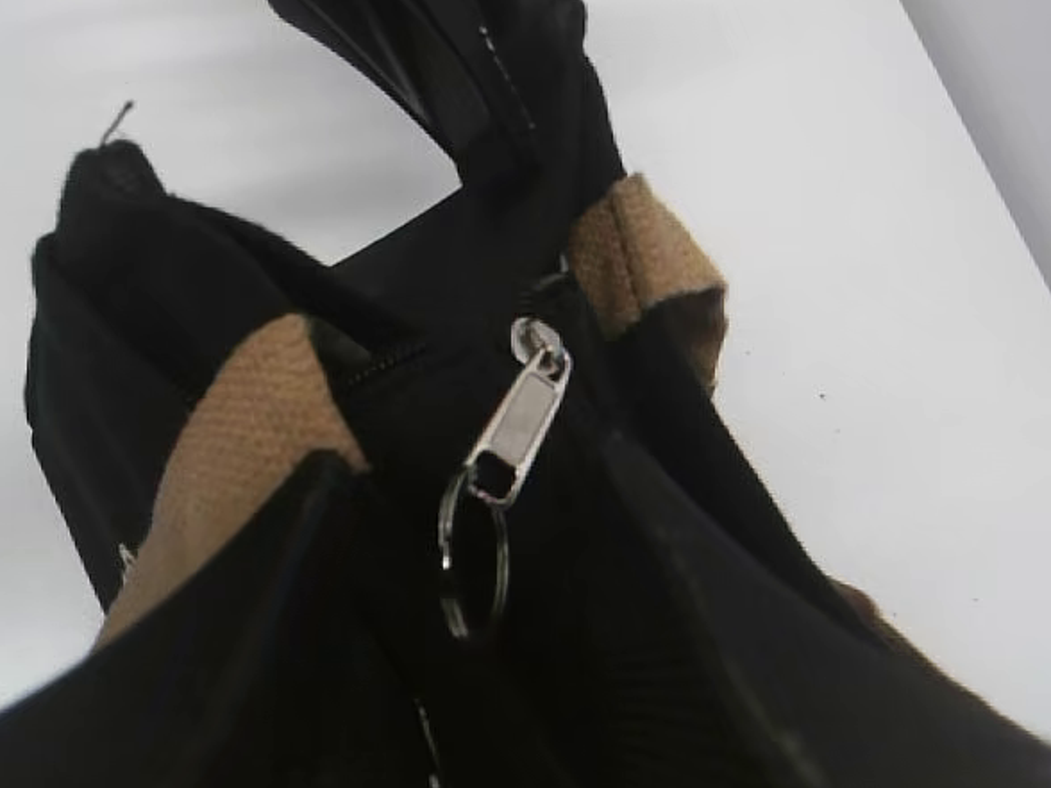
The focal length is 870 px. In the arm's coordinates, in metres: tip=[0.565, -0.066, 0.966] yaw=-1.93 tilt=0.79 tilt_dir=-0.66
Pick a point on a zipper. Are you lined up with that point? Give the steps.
Zipper: at (519, 413)
Going straight down, the gripper lands at: (466, 526)
Offset right in the picture: about 0.009 m
Offset up in the picture: about 0.017 m
Picture right, in the arm's axes = (cos(yaw), sin(yaw)) = (cos(-1.93), sin(-1.93)) = (-0.352, -0.936)
Picture up, in the arm's axes = (-sin(yaw), cos(yaw)) = (0.936, -0.352)
Move = offset right * picture right + offset up * picture up = 0.009 * (-0.352, -0.936) + 0.017 * (0.936, -0.352) = (0.013, -0.014) m
Goal = tip + move = (0.565, -0.066) + (0.013, -0.014) = (0.578, -0.080) m
Length of the move = sqrt(0.013^2 + (-0.014)^2) = 0.019 m
Lined up (within 0.02 m)? 0.019 < 0.02, so yes
